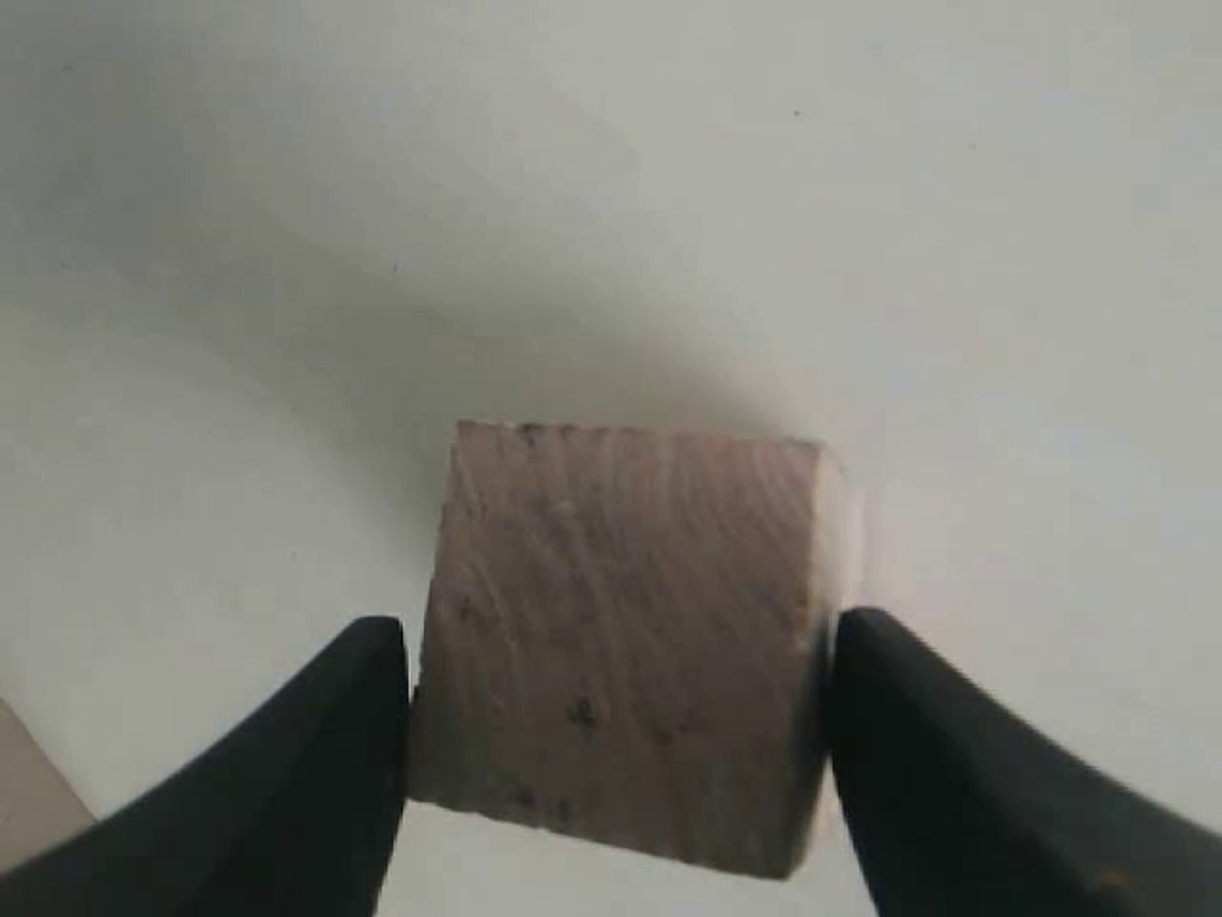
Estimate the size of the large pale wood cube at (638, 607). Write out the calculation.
Real size ≈ 4.7 cm
Edge pixels: (602, 840), (666, 435)
Size in pixels = √((666 - 602)² + (840 - 435)²) = 410 px
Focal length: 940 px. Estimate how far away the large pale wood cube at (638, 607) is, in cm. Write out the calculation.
Distance = focal length · real size / size in pixels = 940 · 4.7 / 410 = 10.8 cm
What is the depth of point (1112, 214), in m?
0.153
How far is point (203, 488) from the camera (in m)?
0.222
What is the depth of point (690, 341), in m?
0.179
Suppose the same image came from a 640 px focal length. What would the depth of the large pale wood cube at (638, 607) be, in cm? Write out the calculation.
Distance = focal length · real size / size in pixels = 640 · 4.7 / 410 = 7.3 cm
